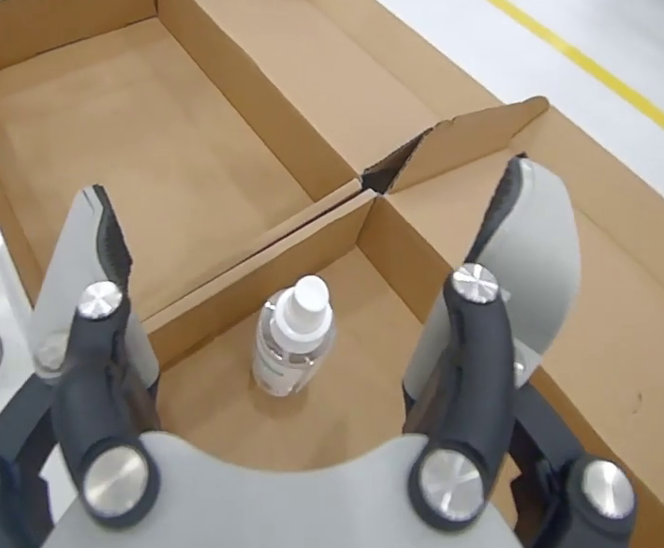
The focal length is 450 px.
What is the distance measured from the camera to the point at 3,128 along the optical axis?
339mm

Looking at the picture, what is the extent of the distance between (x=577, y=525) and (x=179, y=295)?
0.220 metres

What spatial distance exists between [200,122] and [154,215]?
10.0 cm

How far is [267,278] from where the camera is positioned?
292 mm

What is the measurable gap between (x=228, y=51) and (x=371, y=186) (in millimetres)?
178

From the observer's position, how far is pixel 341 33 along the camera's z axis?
18.66 inches

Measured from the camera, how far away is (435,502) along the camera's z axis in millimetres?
62

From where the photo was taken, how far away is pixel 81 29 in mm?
377

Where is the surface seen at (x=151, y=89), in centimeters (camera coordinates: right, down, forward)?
(-16.9, -16.7, 37.9)

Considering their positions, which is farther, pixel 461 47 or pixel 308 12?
pixel 461 47

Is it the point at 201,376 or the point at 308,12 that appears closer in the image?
the point at 201,376

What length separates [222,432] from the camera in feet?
0.956

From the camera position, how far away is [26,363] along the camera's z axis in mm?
287

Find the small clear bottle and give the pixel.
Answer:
(291, 340)

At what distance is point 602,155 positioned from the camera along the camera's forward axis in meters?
0.403

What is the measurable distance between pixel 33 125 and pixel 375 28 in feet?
1.212

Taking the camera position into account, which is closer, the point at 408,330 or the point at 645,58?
the point at 408,330

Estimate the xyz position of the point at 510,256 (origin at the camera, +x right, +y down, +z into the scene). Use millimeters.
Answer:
(37, -4, 95)
